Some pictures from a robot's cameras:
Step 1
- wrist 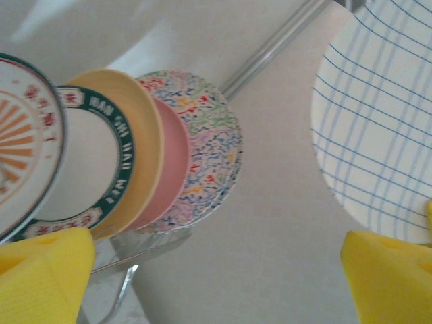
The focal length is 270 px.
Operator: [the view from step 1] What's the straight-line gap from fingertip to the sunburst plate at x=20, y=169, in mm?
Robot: 197
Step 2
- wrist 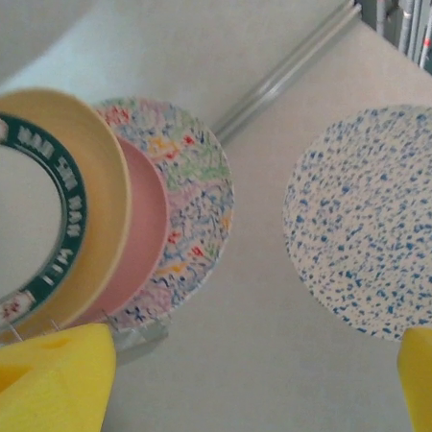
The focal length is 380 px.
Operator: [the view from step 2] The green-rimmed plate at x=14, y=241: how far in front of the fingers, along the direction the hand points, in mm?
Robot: 163
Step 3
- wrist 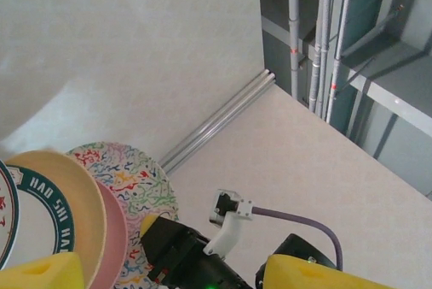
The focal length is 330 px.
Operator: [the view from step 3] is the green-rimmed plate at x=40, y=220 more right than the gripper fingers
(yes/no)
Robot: No
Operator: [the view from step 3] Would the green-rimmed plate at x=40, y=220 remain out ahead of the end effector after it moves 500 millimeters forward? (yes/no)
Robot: No
